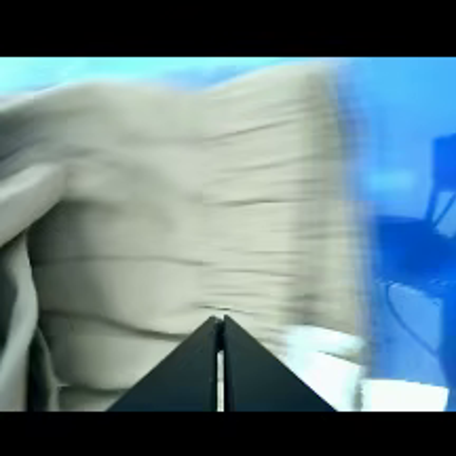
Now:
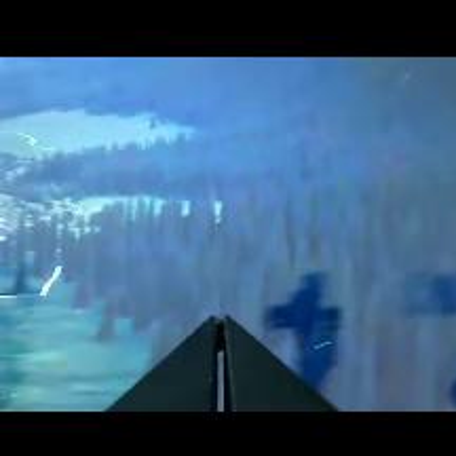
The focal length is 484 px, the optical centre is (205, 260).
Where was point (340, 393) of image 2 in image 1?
out of view
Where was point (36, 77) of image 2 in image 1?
out of view
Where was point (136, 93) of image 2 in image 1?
out of view
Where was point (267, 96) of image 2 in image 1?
out of view
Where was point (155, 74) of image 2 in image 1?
out of view
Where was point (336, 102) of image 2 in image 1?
out of view
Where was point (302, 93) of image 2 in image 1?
out of view
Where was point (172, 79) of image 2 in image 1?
out of view
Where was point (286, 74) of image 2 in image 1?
out of view
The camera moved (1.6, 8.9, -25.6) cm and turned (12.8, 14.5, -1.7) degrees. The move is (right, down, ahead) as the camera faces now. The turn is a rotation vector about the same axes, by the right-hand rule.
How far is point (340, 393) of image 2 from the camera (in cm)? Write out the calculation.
Same point in image 1: out of view, so can't triangulate
Depth by eye ≈ 41.0 cm
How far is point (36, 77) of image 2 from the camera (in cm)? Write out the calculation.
Same point in image 1: out of view, so can't triangulate
Depth by eye ≈ 50.2 cm
